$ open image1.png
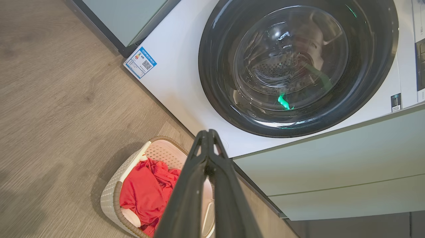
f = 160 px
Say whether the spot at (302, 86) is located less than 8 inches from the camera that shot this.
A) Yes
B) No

B)

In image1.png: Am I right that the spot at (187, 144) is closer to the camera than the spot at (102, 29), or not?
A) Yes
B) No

B)

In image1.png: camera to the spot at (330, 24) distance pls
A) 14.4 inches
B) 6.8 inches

A)

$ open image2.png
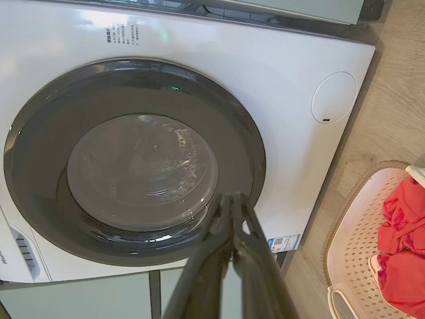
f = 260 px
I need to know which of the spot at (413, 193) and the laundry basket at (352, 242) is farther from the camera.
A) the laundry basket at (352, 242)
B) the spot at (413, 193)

A)

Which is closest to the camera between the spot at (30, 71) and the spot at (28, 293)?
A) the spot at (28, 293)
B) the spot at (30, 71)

B)

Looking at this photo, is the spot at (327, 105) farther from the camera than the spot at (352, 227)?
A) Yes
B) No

A)

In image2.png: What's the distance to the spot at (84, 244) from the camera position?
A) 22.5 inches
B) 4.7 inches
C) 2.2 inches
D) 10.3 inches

A)

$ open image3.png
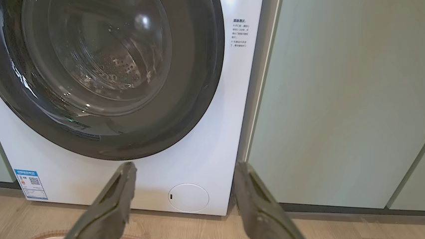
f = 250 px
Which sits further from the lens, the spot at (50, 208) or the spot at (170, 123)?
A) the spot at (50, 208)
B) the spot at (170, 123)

A)

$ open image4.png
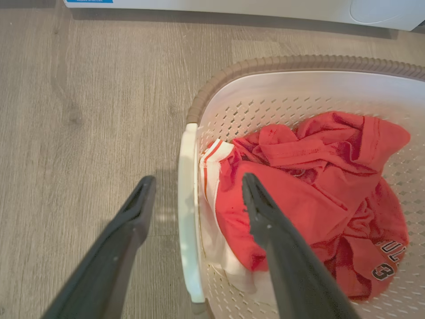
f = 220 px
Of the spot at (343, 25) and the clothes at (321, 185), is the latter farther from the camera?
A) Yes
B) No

B)

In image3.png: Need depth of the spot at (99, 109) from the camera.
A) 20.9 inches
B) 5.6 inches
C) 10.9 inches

A)

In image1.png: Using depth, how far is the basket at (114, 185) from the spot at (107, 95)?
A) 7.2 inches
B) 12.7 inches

B)

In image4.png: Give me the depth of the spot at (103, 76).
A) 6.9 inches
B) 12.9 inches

B)

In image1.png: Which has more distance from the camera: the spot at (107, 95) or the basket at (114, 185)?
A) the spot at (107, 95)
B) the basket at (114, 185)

A)

